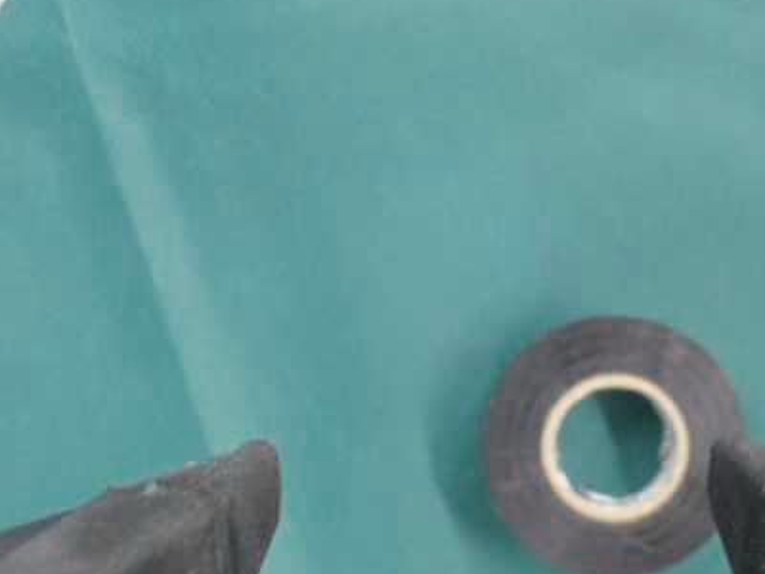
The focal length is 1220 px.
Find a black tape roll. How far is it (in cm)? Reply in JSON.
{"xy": [593, 534], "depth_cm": 30.6}
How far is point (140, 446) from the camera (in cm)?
32.1
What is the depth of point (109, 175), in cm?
31.6
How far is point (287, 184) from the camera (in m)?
0.317
